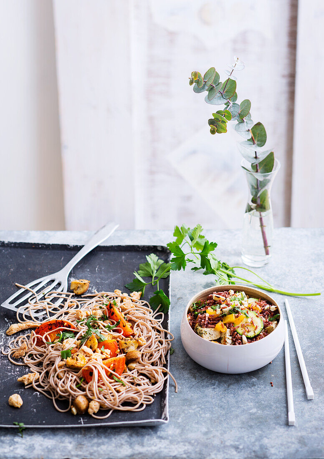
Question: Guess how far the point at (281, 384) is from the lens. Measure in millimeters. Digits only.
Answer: 877

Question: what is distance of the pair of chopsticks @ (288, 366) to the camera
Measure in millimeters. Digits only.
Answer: 902

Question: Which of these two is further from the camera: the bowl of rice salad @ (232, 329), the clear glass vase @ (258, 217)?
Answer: clear glass vase

